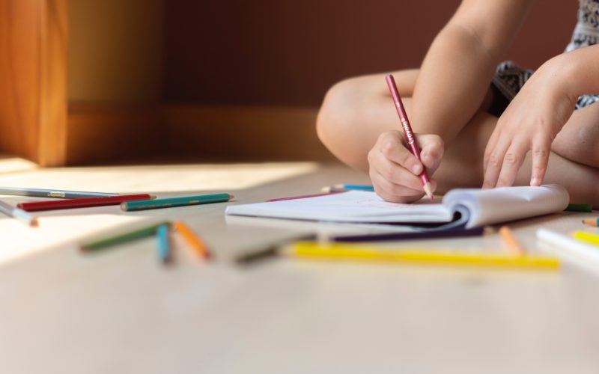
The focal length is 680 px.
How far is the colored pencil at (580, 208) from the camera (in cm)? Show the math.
Edge pixels: (565, 208), (593, 209)
Actual size across the view: about 3.5 cm
Size in pixels = sqrt((593 - 565)^2 + (209 - 208)^2) = 28 px
Depth = focal length * actual size / size in pixels = 680 * 3.5 / 28 = 85.0 cm
